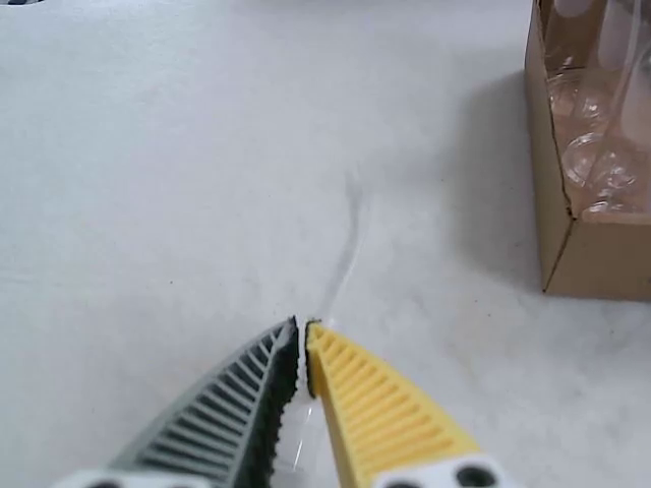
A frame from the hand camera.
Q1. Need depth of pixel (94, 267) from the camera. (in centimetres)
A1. About 25.7 centimetres.

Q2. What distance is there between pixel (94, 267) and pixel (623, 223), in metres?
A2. 0.252 metres or so.

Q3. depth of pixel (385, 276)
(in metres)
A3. Roughly 0.219 metres.

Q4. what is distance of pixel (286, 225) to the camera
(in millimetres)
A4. About 247 millimetres from the camera.

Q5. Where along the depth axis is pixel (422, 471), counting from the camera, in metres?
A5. About 0.077 metres from the camera.

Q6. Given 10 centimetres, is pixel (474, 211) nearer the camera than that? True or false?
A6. False.

